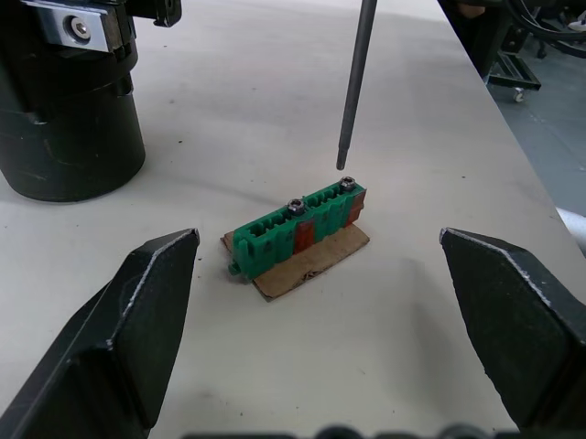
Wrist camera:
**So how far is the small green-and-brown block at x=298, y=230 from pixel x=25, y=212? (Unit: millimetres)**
roughly 92 millimetres

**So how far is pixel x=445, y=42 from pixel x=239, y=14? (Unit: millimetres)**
roughly 172 millimetres

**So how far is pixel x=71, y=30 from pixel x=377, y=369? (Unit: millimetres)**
roughly 114 millimetres

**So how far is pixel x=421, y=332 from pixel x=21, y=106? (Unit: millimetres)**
roughly 122 millimetres

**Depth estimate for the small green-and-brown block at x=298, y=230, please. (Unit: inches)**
roughly 4.2 inches

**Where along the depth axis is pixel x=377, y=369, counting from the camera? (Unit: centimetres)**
roughly 9.4 centimetres

